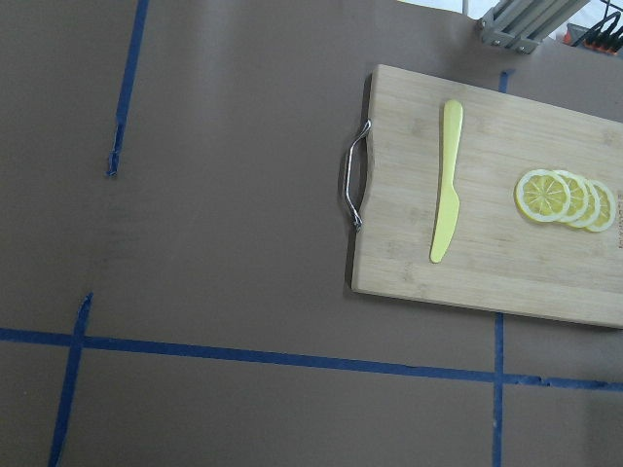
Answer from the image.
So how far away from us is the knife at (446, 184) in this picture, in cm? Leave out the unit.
46.8
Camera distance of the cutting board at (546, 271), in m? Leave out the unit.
0.479
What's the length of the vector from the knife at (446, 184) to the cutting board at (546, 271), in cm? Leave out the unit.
14.3
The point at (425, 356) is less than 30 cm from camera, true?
No
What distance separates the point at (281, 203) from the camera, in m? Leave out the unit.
0.441
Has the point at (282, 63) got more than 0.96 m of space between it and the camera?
No
